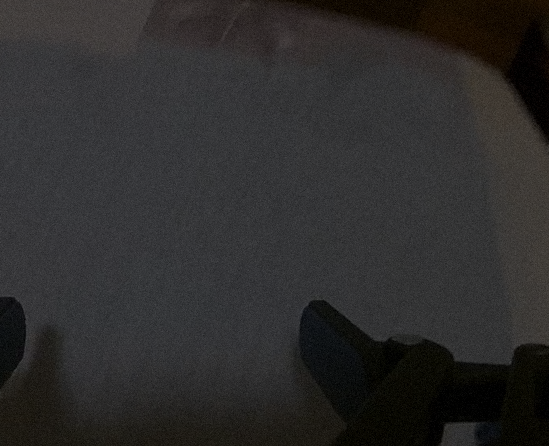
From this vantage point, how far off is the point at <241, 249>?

25.9 cm

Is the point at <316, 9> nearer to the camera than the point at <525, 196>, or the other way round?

The point at <525, 196>

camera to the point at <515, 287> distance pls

29.0 cm

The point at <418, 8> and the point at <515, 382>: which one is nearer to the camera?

The point at <515, 382>

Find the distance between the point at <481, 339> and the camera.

26.1 cm

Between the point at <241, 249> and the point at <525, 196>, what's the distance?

19.3 cm

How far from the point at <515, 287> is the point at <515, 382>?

21.9 cm

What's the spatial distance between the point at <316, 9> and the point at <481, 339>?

28.1 cm

